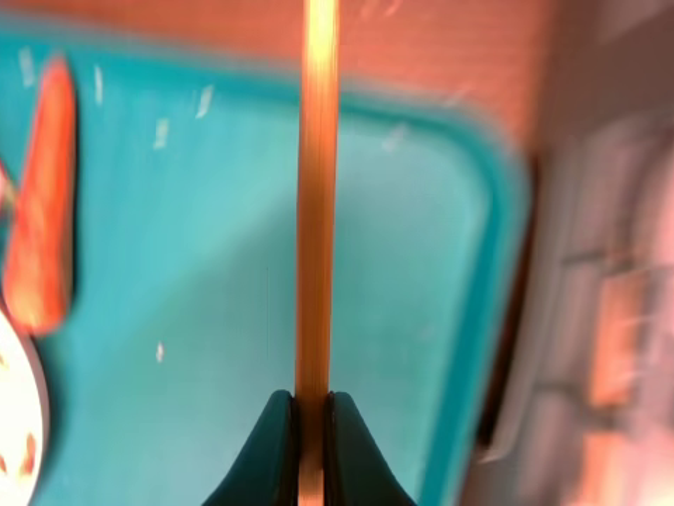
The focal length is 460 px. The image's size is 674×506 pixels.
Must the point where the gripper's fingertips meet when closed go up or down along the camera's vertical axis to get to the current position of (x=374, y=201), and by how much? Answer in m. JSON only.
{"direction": "up", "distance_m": 0.061}

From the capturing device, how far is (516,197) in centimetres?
23.9

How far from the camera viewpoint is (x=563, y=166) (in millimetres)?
240

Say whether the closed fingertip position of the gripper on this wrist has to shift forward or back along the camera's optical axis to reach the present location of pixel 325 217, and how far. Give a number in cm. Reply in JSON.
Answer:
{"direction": "back", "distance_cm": 1.7}

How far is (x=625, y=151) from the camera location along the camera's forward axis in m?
0.239

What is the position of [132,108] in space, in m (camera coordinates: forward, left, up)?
(0.227, 0.105, 0.074)

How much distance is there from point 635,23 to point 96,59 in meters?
0.270

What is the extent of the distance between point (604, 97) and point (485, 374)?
0.505ft

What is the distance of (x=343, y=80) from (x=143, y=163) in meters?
0.112

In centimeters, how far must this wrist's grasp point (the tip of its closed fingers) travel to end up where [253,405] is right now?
16.0

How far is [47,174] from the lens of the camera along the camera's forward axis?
214 millimetres

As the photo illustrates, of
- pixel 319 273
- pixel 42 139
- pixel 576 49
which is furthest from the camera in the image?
pixel 576 49

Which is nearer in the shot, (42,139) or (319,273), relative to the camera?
(319,273)

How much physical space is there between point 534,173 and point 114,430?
26.2 centimetres

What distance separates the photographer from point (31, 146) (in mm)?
214

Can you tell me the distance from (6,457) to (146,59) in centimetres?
21.9

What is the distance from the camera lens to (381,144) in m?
0.235

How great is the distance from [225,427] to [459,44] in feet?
0.775

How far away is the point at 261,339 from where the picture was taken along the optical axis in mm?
240

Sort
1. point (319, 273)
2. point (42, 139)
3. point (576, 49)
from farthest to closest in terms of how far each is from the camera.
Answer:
1. point (576, 49)
2. point (42, 139)
3. point (319, 273)

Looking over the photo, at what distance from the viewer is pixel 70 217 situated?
0.227 metres

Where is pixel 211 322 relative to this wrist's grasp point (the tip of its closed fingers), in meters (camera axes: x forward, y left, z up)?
(0.143, 0.061, -0.003)

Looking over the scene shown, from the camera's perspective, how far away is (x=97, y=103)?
226mm

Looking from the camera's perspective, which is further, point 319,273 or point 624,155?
point 624,155

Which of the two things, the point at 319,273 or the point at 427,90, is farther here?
the point at 427,90

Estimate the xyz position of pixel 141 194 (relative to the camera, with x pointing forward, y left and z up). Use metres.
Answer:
(0.231, 0.102, 0.030)

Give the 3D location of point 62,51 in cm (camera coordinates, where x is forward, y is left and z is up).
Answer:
(22.0, 13.9, 10.2)
